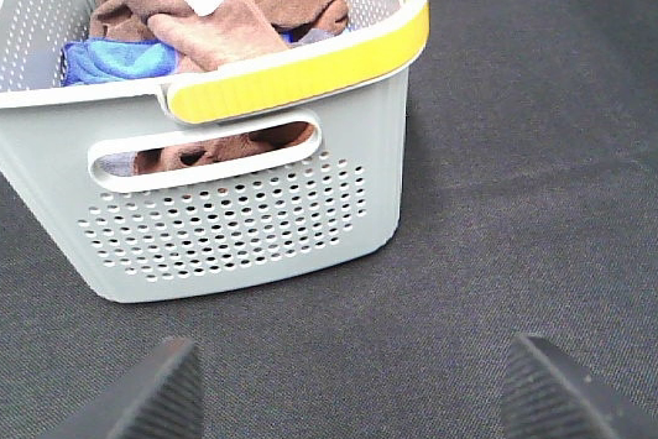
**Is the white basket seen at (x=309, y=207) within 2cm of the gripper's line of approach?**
no

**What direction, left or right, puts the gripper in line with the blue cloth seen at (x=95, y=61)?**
left

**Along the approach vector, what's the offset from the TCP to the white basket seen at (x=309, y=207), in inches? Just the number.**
9.9

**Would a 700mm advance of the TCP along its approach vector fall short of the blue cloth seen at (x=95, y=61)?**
no

